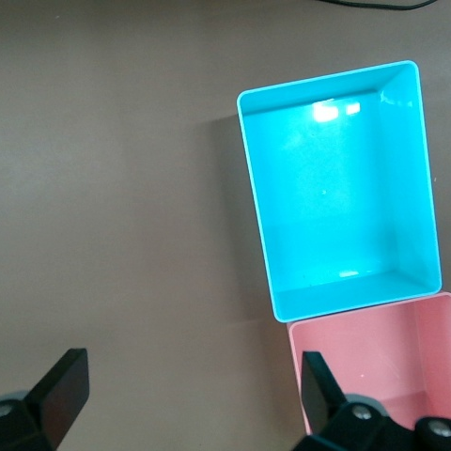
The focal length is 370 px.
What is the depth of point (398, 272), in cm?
59.4
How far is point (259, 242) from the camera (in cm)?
60.0
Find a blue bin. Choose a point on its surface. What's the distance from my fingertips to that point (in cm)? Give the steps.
Where the fingertips would meet: pixel (198, 359), depth: about 16.4 cm
Blue bin: pixel (335, 143), depth: about 58.1 cm
Ahead = object depth - fingertip depth = 58.1 - 16.4 = 41.7 cm
Right of the fingertips: about 19.3 cm
Down from the fingertips: about -19.4 cm
Straight-line distance = sqrt(ahead^2 + right^2 + down^2) = sqrt(41.7^2 + 19.3^2 + (-19.4)^2) = 49.9 cm
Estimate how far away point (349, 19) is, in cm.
55.9
